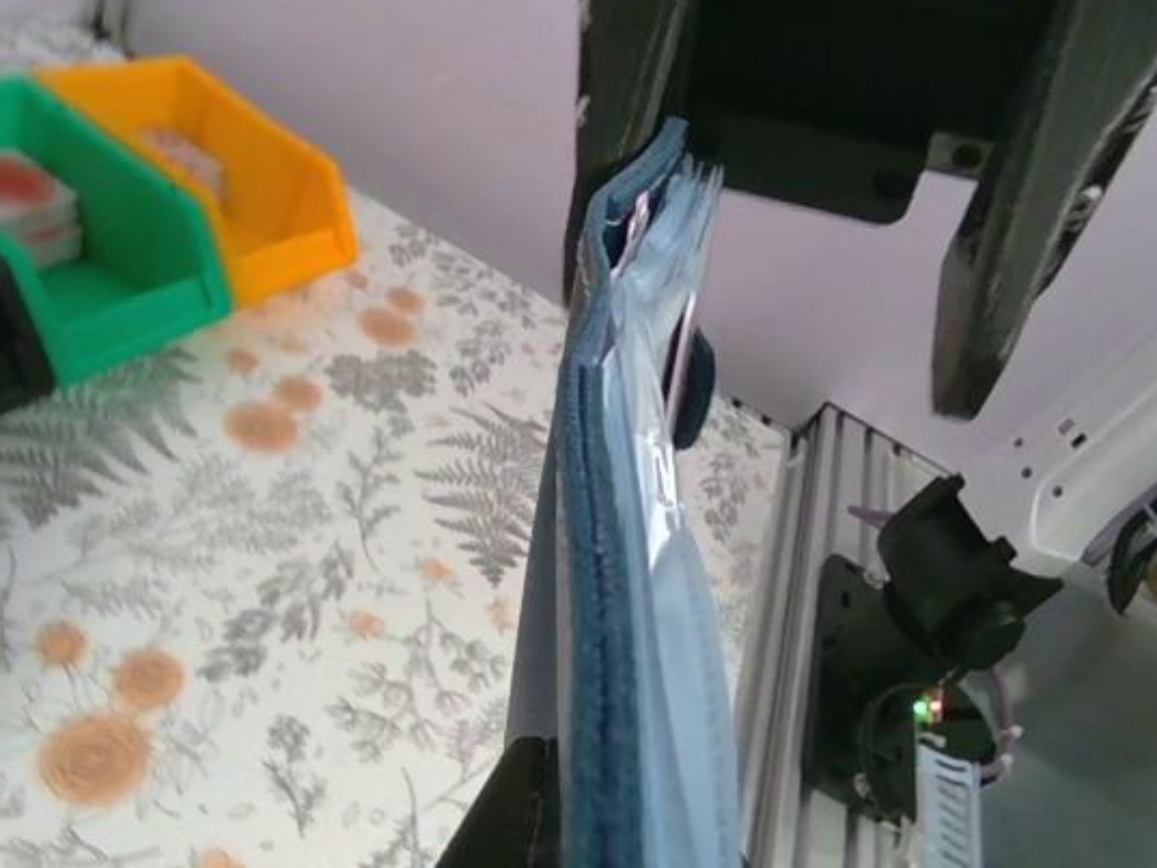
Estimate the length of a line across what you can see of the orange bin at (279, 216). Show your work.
True size ≈ 18.5 cm
Edges: (132, 61), (319, 273)
Size in pixels = √((319 − 132)² + (273 − 61)²) = 283 px
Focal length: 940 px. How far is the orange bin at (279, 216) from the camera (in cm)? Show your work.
Distance from the camera = focal length × true size ÷ size in pixels = 940 × 18.5 ÷ 283 = 61.4 cm
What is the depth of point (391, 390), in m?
0.607
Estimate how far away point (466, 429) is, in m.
0.611
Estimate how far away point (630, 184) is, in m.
0.135
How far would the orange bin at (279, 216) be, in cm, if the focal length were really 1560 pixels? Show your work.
Distance from the camera = focal length × true size ÷ size in pixels = 1560 × 18.5 ÷ 283 = 102.0 cm
